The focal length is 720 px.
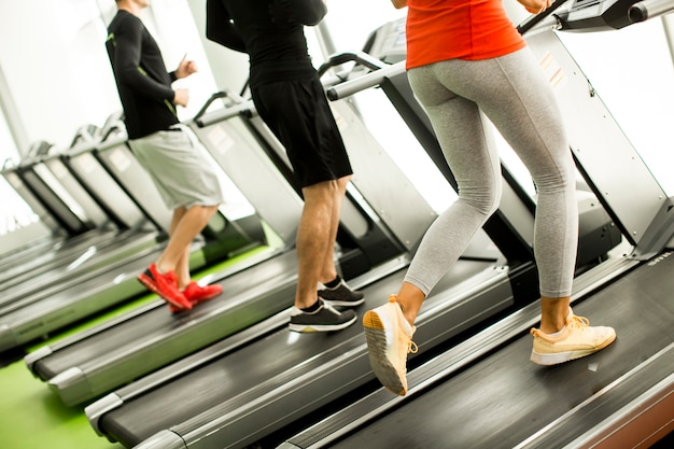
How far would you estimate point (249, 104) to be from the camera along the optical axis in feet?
11.1

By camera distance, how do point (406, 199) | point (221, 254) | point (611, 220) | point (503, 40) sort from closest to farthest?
point (503, 40), point (611, 220), point (406, 199), point (221, 254)

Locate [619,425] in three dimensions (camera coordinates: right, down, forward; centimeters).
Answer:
(63, 45, 160)

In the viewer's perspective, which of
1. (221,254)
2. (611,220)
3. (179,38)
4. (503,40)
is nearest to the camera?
(503,40)

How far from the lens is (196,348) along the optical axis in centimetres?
339

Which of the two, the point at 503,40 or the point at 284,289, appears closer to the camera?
the point at 503,40

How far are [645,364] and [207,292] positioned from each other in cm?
251

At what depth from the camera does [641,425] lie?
1633 millimetres

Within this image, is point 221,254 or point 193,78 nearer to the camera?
point 221,254

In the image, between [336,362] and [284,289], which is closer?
[336,362]

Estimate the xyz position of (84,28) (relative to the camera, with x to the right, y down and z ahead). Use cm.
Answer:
(-322, -250, 918)

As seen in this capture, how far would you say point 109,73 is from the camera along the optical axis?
9234mm

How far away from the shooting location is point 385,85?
245 centimetres

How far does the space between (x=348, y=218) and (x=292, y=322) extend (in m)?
1.24

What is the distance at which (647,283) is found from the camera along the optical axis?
7.59 ft

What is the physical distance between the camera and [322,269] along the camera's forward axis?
9.43ft

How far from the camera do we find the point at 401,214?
11.5ft

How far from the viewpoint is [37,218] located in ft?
30.7

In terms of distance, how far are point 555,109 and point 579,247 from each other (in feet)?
3.86

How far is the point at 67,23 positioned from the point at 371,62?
310 inches

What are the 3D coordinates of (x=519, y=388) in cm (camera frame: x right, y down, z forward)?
(48, 43, 189)

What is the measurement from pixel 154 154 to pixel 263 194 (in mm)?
916

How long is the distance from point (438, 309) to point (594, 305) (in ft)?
1.96
